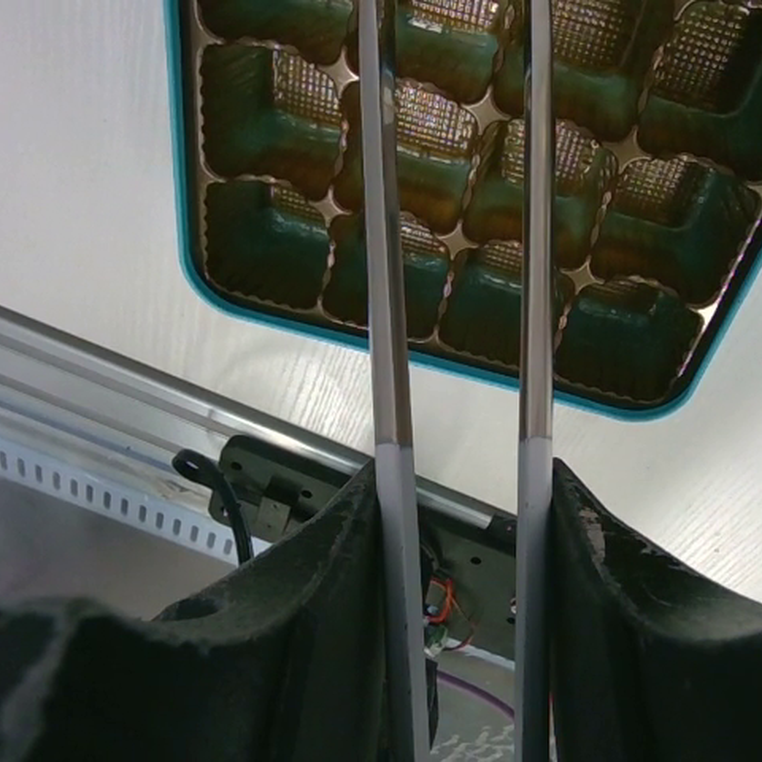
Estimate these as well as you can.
the tray @ 700,86 horizontal offset from tool tip (millimetres; use signs: + is right) ... 77
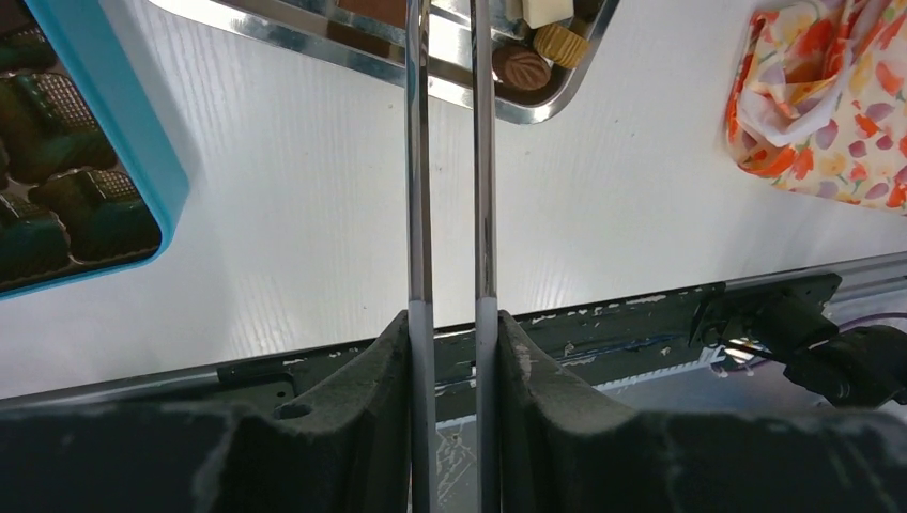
the tray @ 310,27 horizontal offset from tool tip (millimetres; count right as positive) ... -74
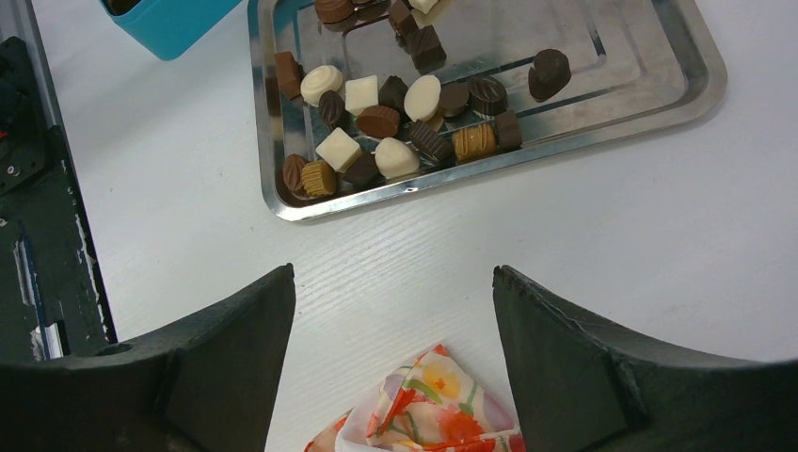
the tray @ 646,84 horizontal offset from tool tip (millimetres; count right as positive) ... 182
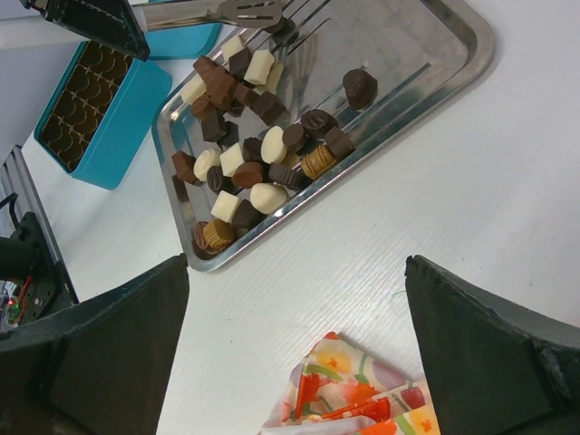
the floral cloth @ 345,387 horizontal offset from tool tip (millimetres; count right as positive) ... 35
